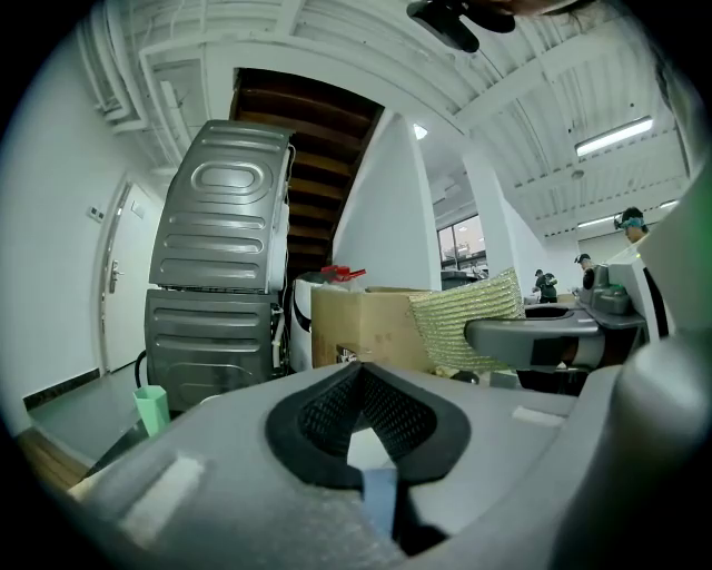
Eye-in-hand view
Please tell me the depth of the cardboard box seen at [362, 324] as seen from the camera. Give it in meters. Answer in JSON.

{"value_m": 0.44}

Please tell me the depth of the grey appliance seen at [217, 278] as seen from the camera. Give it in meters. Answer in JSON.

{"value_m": 0.49}

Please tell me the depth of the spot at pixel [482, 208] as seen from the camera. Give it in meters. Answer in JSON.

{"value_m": 1.31}

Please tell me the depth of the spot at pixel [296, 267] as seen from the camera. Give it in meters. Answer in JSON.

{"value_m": 2.30}

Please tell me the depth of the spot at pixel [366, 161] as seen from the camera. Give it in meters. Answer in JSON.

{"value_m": 1.53}

